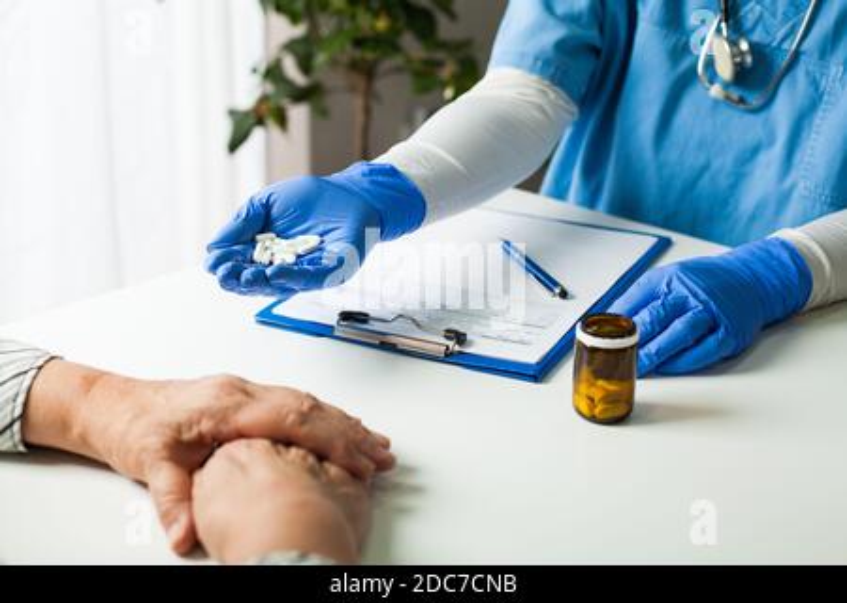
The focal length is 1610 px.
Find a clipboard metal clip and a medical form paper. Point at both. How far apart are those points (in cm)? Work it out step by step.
Clipboard metal clip: at (399, 340), depth ≈ 125.8 cm
Medical form paper: at (480, 283), depth ≈ 136.5 cm
Gap in the image plane ≈ 8.1 cm
Depth gap = 136.5 − 125.8 = 10.7 cm
Straight-line distance = √(gap in the image plane² + depth gap²) = √(8.1² + 10.7²) = 13.4 cm
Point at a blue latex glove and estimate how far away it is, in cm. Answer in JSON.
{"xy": [322, 215], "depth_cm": 131.2}
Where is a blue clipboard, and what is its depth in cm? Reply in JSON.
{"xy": [479, 358], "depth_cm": 123.4}
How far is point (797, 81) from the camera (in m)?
1.436
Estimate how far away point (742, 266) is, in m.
1.307
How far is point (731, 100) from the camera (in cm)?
147.2
